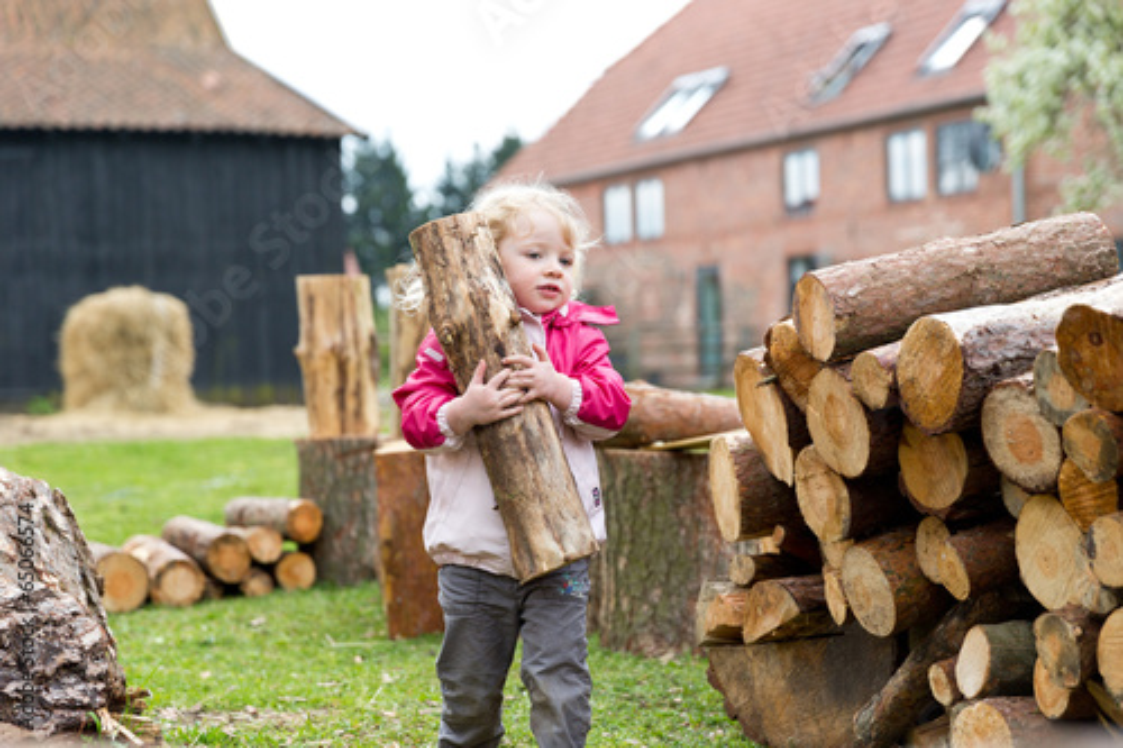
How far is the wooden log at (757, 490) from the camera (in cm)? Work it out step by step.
Edge pixels: (733, 432), (763, 537)
Real size ≈ 33.2 cm
Apparent size = sqrt((763 - 733)^2 + (537 - 432)^2) = 109 px
Focal length ≈ 1350 px
Distance from the camera = focal length * real size / apparent size = 1350 * 33.2 / 109 = 411.2 cm
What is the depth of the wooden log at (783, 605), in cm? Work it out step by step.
Edge pixels: (742, 637), (835, 625)
Real size ≈ 28.1 cm
Apparent size = sqrt((835 - 742)^2 + (637 - 625)^2) = 94 px
Distance from the camera = focal length * real size / apparent size = 1350 * 28.1 / 94 = 403.6 cm
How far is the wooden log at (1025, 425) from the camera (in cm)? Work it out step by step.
Edge pixels: (997, 384), (1046, 492)
Real size ≈ 27.9 cm
Apparent size = sqrt((1046 - 997)^2 + (492 - 384)^2) = 119 px
Distance from the camera = focal length * real size / apparent size = 1350 * 27.9 / 119 = 316.5 cm
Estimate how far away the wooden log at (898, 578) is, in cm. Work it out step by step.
Edge pixels: (870, 538), (909, 630)
Real size ≈ 26.8 cm
Apparent size = sqrt((909 - 870)^2 + (630 - 538)^2) = 100 px
Distance from the camera = focal length * real size / apparent size = 1350 * 26.8 / 100 = 361.8 cm
